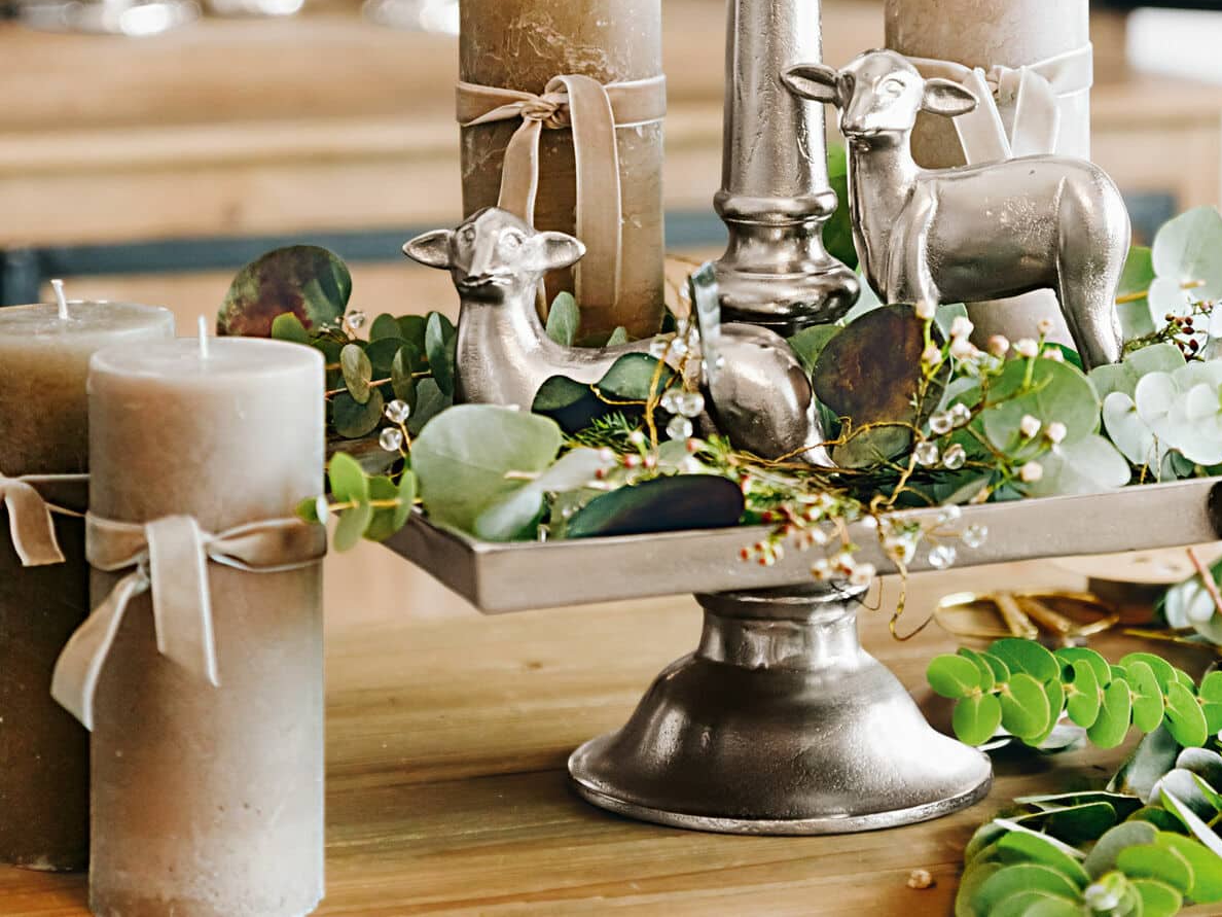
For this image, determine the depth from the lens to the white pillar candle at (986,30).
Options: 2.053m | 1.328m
1.328m
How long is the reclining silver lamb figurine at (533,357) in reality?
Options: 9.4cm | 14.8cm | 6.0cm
14.8cm
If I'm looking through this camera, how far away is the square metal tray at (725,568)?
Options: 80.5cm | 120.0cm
120.0cm
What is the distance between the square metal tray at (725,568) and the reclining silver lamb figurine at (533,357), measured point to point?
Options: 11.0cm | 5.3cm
11.0cm
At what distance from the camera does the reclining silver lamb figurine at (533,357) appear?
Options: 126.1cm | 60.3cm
126.1cm
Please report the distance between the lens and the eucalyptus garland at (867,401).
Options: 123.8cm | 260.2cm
123.8cm
